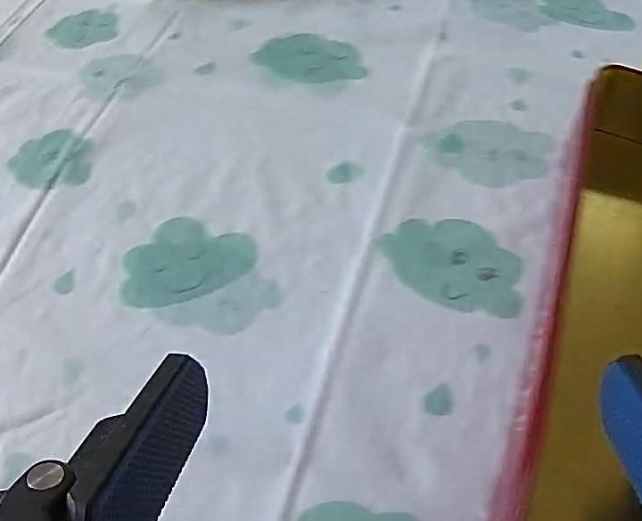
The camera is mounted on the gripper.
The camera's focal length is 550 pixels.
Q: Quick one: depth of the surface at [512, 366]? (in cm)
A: 21.2
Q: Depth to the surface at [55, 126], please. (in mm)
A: 308
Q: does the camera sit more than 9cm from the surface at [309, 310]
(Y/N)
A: Y
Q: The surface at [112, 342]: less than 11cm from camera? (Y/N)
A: N
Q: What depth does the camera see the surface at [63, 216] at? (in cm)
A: 27.2
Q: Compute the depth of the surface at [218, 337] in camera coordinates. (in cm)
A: 23.2
